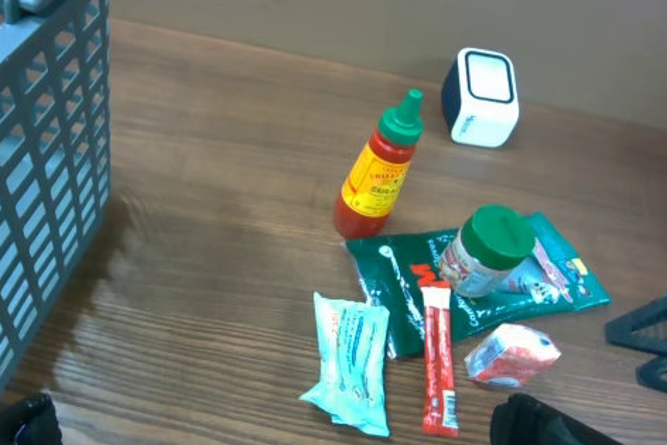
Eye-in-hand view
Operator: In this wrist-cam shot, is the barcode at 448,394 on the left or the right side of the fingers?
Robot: right
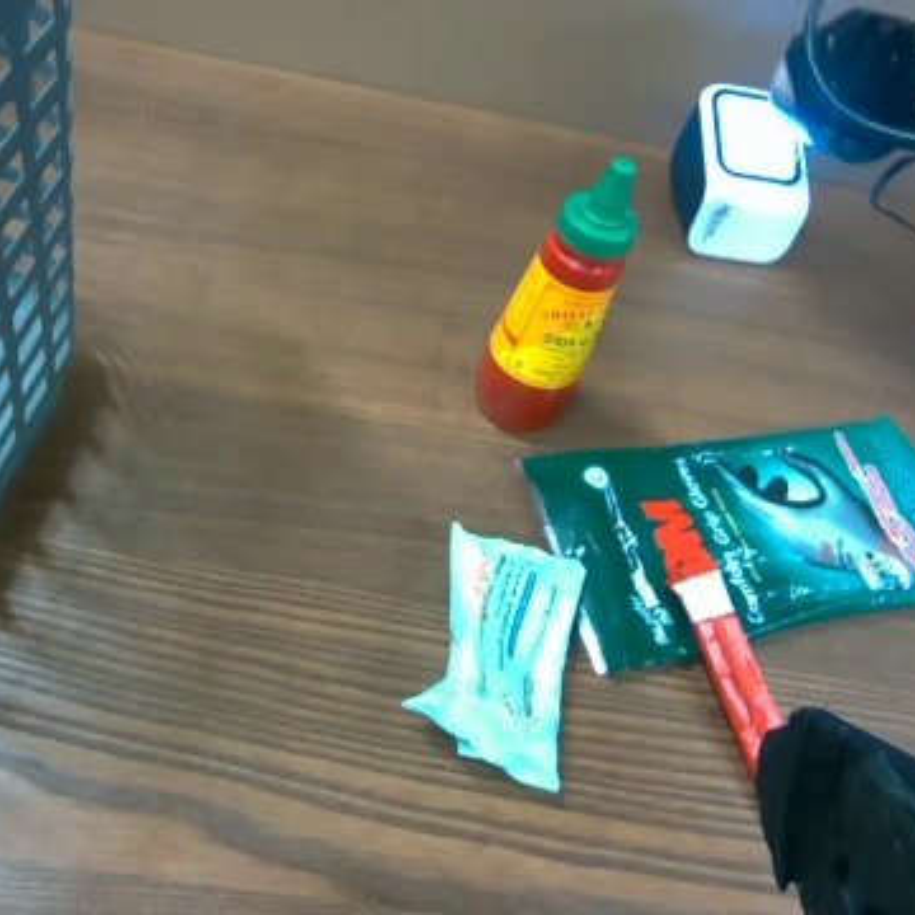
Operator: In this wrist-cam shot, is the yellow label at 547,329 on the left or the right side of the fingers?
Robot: right
